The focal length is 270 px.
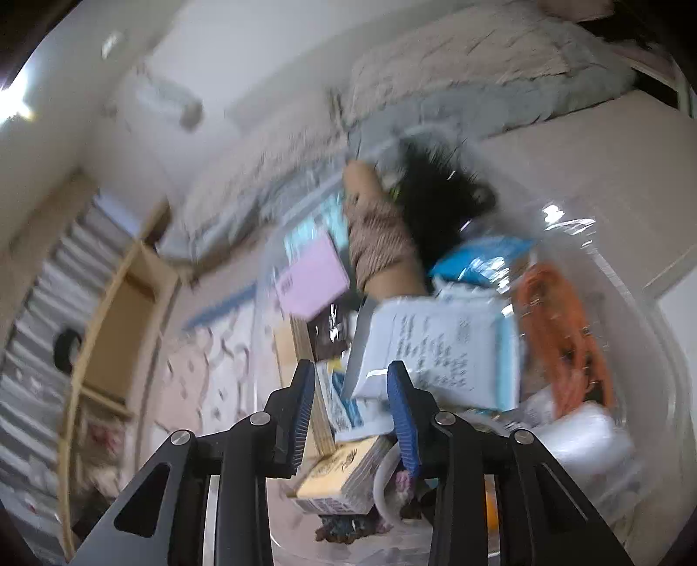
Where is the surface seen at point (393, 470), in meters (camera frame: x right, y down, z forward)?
(0.022, 0.090, 0.120)

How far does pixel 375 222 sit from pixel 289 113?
2.355 ft

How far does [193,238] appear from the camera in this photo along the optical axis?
32.58 inches

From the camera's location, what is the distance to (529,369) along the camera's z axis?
11.6 centimetres

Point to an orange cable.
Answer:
(562, 331)

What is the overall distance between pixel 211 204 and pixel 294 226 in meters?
0.66

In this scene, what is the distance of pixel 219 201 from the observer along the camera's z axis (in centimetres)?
76.7

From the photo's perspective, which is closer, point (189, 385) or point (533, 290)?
point (533, 290)

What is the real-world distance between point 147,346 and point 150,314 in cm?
26.0

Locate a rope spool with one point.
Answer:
(379,244)

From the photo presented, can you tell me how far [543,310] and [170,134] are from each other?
4.612 ft

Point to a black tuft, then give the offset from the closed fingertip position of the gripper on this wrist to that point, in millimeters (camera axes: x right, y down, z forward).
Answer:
[440, 205], offset (71, -113, 70)

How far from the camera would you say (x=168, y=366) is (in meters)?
0.69

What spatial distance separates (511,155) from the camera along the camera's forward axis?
1.413ft

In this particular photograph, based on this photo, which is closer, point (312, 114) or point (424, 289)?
point (424, 289)

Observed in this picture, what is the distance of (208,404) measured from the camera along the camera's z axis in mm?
542

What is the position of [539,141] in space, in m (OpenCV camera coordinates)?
(0.411, -0.347, 0.403)

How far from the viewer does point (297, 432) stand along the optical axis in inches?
2.95

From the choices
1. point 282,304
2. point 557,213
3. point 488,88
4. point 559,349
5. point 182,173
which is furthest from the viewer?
point 182,173

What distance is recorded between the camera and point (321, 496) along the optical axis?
4.84 inches
